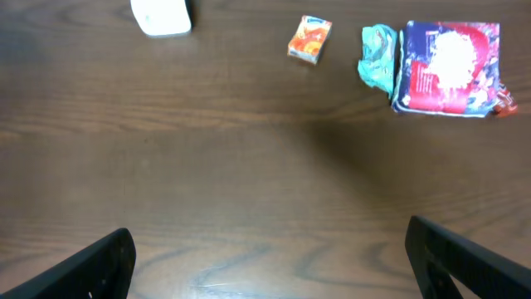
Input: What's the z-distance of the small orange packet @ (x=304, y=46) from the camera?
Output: 43 cm
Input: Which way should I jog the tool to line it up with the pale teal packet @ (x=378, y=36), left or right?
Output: Right
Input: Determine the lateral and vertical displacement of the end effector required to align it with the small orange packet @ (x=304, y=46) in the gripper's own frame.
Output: Right: 6 cm, up: 4 cm
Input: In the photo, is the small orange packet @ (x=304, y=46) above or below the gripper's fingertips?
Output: Above
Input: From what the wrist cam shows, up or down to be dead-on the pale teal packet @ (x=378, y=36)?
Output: Up
